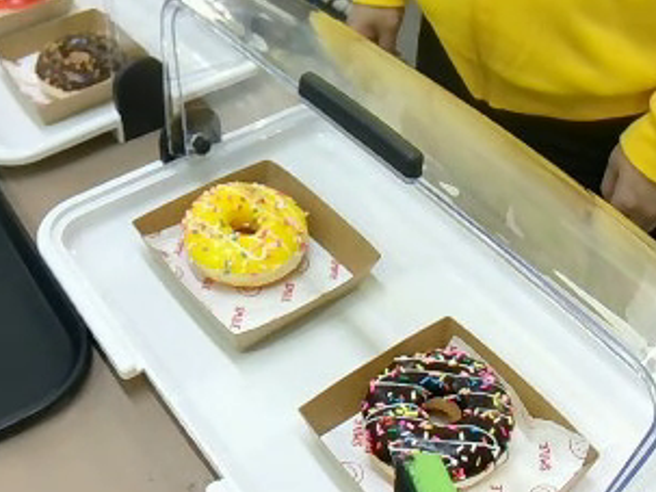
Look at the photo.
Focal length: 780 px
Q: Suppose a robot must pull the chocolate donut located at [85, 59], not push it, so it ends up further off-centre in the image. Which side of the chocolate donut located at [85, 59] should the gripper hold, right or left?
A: left
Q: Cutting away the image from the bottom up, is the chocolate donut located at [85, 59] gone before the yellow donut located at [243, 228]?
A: no
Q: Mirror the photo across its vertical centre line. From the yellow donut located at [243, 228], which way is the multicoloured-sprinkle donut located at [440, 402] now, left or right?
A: left
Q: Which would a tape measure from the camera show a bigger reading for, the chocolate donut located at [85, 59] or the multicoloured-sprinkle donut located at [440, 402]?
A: the chocolate donut
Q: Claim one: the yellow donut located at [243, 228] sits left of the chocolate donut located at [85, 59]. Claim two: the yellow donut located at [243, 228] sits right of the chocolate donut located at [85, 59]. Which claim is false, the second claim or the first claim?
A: the first claim
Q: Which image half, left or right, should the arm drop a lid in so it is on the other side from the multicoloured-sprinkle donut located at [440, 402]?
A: left
